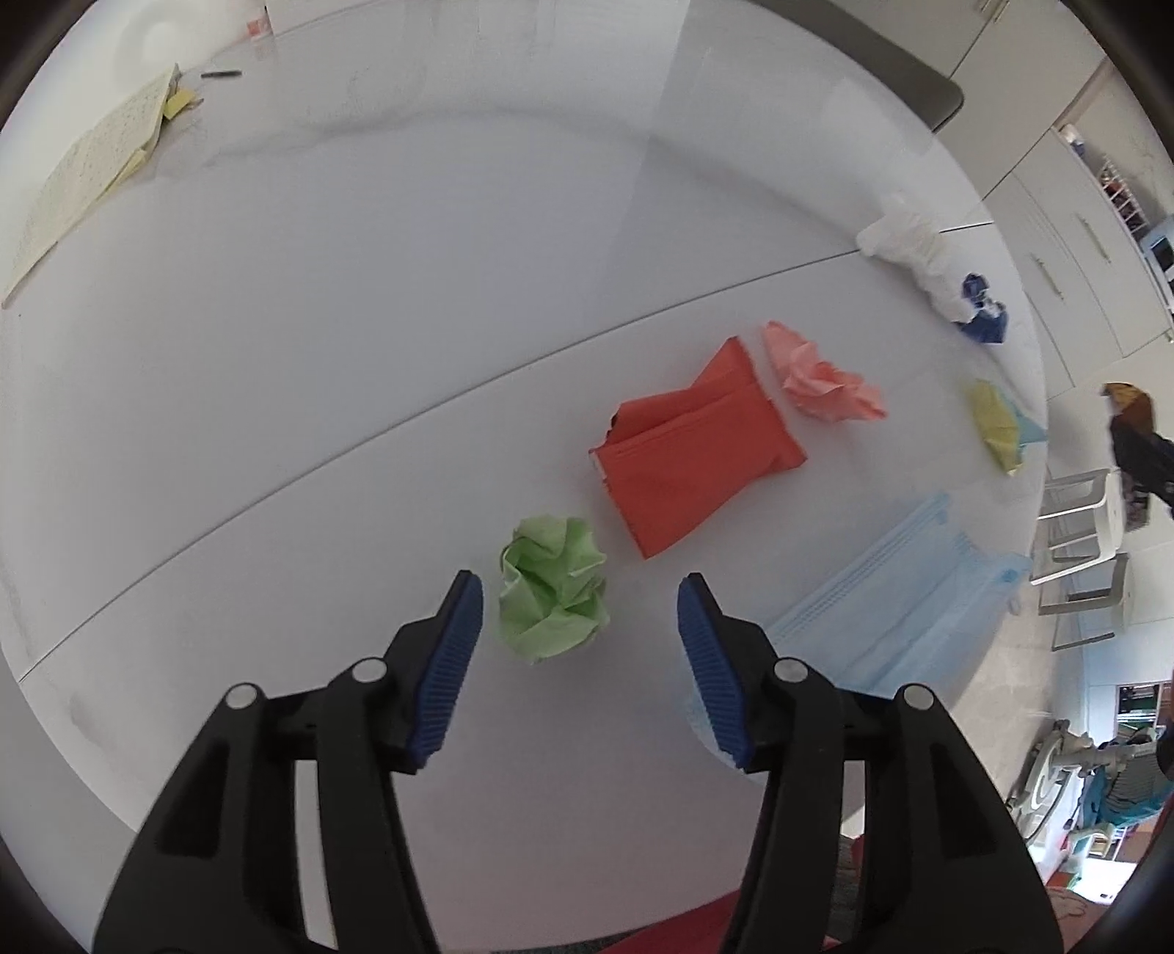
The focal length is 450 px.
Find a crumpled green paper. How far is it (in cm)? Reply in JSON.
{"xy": [554, 587], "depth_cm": 12.9}
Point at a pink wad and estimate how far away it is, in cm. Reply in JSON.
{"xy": [822, 374], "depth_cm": 16.2}
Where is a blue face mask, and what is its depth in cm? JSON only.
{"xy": [895, 609], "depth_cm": 15.4}
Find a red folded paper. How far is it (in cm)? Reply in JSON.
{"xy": [690, 455], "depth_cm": 14.2}
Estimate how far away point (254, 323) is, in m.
0.16
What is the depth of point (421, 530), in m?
0.15
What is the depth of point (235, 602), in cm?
13.2
